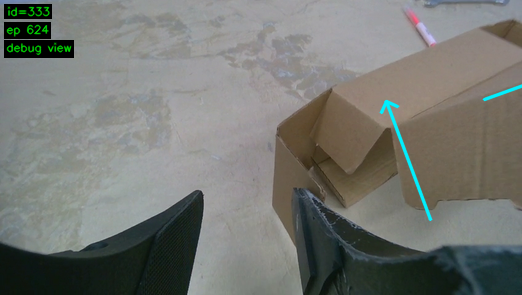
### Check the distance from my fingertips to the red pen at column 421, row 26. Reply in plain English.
The gap is 15.6 in.

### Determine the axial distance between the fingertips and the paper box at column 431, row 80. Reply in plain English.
The paper box at column 431, row 80 is 3.0 in ahead.

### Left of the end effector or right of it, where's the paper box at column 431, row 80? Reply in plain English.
Right, I think.

